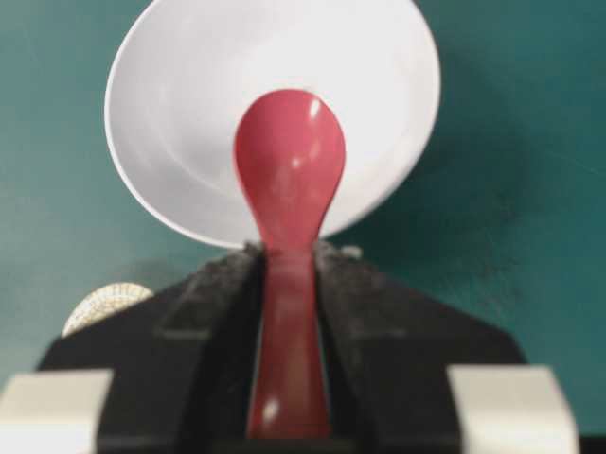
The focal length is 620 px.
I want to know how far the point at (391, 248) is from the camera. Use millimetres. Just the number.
329

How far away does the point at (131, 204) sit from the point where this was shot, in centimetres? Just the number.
35.8

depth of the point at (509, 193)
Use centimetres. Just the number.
33.0

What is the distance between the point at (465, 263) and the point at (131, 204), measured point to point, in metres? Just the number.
0.191

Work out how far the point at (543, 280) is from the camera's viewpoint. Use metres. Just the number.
0.312

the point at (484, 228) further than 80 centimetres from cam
No

